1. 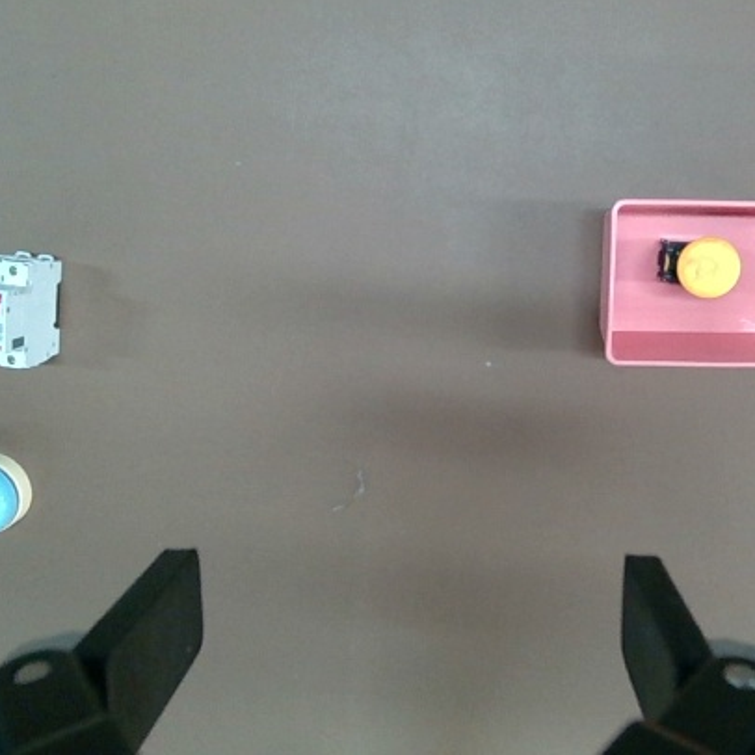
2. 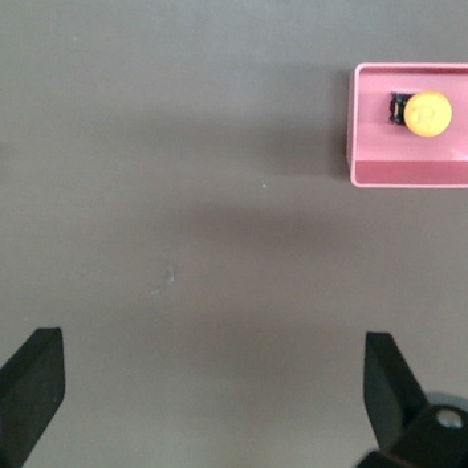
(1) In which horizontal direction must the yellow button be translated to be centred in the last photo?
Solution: left
